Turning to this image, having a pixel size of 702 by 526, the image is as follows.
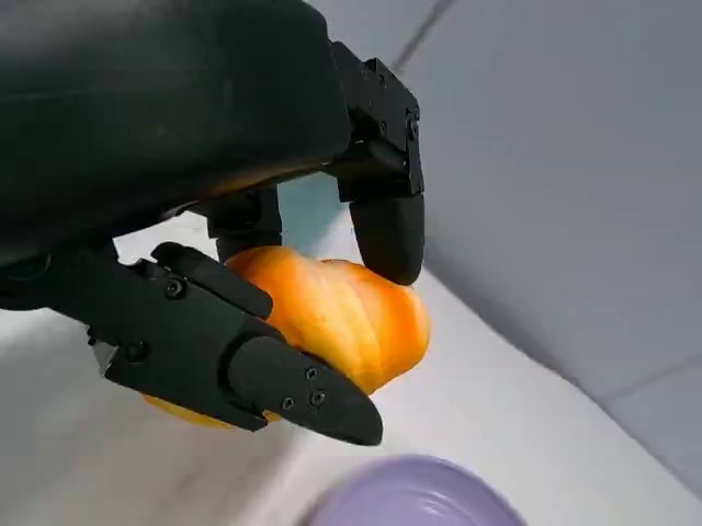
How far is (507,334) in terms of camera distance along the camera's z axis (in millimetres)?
432

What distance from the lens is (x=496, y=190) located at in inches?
14.64

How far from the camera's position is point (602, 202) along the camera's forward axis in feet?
1.118

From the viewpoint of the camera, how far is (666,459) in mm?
422

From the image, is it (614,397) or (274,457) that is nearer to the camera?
(274,457)

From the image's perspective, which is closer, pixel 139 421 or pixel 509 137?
pixel 139 421

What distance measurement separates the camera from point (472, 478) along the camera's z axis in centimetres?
24.9

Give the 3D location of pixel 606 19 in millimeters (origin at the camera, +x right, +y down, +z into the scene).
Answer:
(167, -165, 285)

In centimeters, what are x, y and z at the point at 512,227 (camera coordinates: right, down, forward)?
(13.8, -3.3, 38.2)

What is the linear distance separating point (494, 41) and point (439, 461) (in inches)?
11.59

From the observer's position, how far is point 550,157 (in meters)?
0.342

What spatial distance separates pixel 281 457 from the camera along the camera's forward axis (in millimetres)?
224

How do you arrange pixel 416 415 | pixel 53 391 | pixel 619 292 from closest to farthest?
pixel 53 391
pixel 416 415
pixel 619 292

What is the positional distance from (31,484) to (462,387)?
0.272m

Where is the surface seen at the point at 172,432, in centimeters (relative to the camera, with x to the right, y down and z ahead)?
(-8.7, 8.0, 20.3)

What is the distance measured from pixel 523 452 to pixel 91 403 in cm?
29.3

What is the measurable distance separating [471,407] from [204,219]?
24.2 cm

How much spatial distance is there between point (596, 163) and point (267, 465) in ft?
1.025

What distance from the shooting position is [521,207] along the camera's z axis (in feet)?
1.215

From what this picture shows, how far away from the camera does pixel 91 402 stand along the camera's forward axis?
192 millimetres

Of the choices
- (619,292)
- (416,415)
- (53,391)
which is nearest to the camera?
(53,391)

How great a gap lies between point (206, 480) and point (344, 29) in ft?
1.127

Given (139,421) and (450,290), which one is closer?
(139,421)
